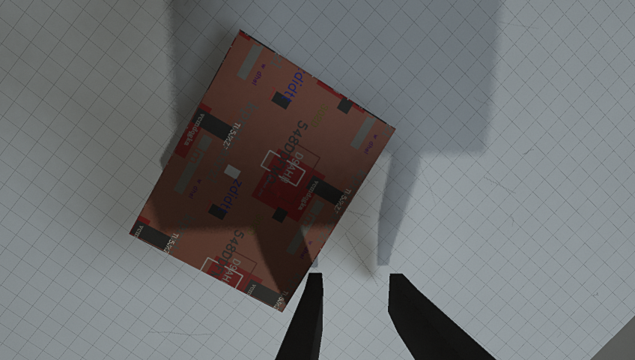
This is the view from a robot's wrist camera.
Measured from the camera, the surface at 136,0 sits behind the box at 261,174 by 3 centimetres.
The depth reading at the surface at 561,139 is 18 centimetres.
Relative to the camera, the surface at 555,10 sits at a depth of 17 centimetres.
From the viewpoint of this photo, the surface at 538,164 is 18 centimetres away.
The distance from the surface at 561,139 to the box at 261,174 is 19 centimetres.
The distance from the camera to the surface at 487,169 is 18 centimetres.
